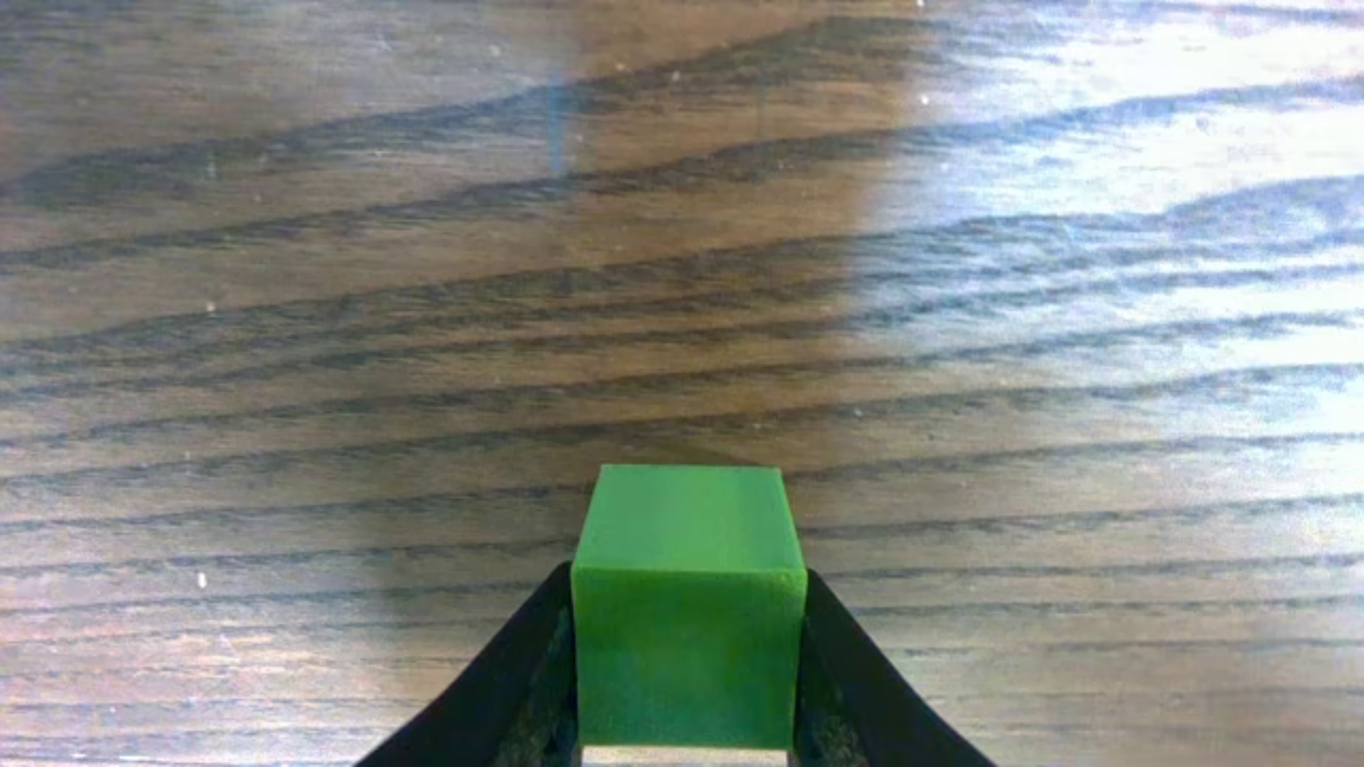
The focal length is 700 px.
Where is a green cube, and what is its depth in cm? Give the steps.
Position in the image: (689, 567)
Endpoints: (573, 604), (801, 608)
Span in the image = √((801 − 573)² + (608 − 604)²) = 228 px
Physical span ≈ 2.4 cm
Depth = focal length × physical span ÷ span in the image = 700 × 2.4 ÷ 228 = 7.4 cm
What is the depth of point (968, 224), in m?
0.09
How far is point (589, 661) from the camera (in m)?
0.08
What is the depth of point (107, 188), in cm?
9.1
